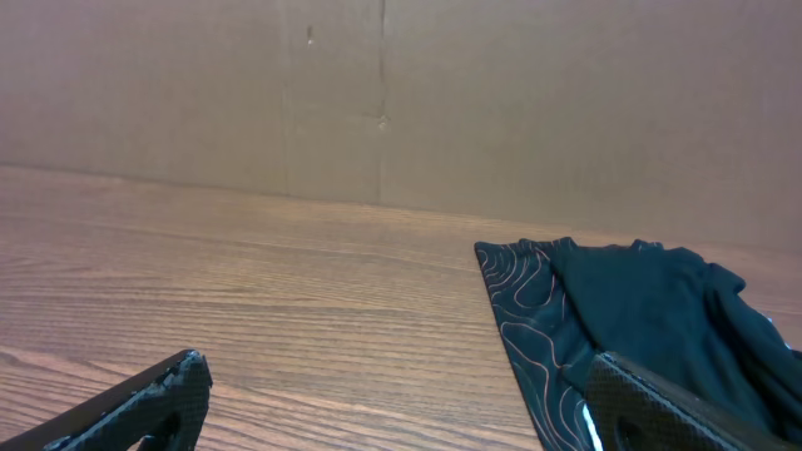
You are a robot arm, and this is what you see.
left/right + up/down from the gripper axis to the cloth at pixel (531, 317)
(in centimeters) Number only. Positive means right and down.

(13.2, 18.2)

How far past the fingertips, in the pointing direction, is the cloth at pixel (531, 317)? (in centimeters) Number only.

25.8

